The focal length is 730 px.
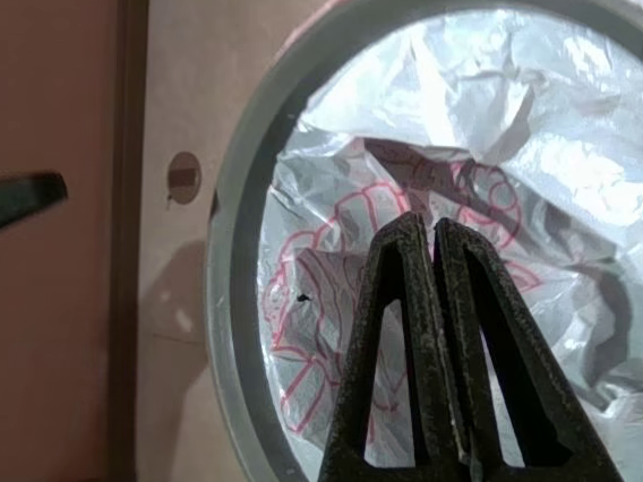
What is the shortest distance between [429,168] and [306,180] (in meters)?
0.063

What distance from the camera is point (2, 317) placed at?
797mm

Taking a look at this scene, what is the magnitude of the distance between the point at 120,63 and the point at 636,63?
73.4 cm

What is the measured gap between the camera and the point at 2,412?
0.805 metres

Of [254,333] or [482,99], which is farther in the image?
[254,333]

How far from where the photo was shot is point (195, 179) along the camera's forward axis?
2.705 ft

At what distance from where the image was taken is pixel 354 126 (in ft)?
1.037

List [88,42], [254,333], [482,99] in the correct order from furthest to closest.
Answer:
[88,42], [254,333], [482,99]

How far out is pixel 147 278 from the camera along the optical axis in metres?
0.868

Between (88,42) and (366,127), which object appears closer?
(366,127)

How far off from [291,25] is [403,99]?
0.449 metres

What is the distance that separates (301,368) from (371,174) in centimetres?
9.3

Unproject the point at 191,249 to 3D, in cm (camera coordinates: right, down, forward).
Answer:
(-14.1, 1.0, 82.4)

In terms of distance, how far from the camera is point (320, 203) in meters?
0.333

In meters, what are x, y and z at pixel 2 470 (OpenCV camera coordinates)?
(-0.344, 0.249, 0.808)

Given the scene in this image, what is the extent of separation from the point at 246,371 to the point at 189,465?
500mm

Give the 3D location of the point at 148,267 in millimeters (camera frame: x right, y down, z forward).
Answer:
(-199, 31, 869)

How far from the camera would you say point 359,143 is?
1.040 feet

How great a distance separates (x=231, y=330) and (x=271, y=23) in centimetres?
46.4

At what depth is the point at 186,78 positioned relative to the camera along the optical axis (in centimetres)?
82.8

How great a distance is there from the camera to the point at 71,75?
0.833 metres

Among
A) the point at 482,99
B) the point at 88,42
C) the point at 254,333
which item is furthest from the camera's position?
the point at 88,42

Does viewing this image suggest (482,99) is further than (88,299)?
No
